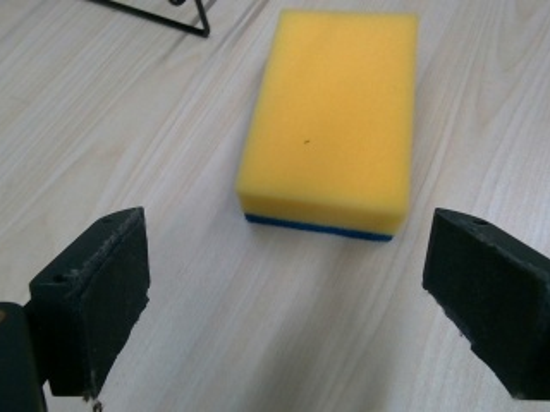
Which one's nearer, the point at (69, 153) or the point at (74, 31)?
Answer: It's the point at (69, 153).
Range to the point at (449, 344)? Round it.
Answer: About 0.15 m.
Depth to the point at (50, 91), please. Round it.
Answer: About 0.23 m.
Which lies at a shorter distance from the camera: the point at (480, 302) or the point at (368, 72)?
Answer: Looks like the point at (480, 302).
